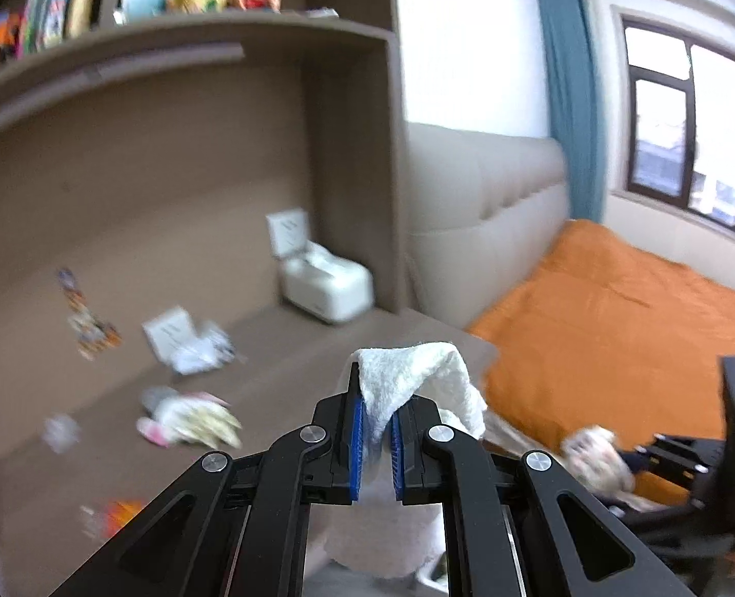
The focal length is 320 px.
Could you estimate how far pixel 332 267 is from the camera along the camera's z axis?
566 millimetres

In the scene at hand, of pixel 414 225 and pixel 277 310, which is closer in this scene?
pixel 277 310

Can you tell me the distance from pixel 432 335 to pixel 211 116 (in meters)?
0.552

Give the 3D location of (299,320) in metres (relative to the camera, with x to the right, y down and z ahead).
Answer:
(-0.135, 0.043, 0.614)

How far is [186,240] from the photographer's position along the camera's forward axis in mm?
481

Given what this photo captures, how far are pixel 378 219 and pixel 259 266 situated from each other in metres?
0.257

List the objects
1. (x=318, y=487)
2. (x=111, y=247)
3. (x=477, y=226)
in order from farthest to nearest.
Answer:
1. (x=477, y=226)
2. (x=111, y=247)
3. (x=318, y=487)

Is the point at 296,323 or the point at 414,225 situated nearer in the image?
the point at 296,323

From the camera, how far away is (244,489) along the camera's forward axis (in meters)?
0.062

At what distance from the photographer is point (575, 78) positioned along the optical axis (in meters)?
1.427

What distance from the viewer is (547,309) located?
1.013m

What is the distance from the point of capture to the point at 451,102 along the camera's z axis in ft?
3.296

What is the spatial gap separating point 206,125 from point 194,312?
0.342m

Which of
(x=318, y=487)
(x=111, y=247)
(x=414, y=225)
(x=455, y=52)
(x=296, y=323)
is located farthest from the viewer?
(x=455, y=52)

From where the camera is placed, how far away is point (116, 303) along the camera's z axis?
0.412 m

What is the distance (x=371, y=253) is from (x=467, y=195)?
369mm

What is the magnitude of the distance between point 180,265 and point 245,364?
211 mm

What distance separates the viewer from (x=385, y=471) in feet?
0.319

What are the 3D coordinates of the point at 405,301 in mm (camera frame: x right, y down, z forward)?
(75, 5, 611)

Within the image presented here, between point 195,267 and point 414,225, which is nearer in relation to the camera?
point 195,267

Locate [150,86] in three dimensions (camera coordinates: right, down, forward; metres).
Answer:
(-0.349, -0.340, 0.328)

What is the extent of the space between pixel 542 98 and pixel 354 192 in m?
1.988

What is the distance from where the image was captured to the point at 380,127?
1.487 ft
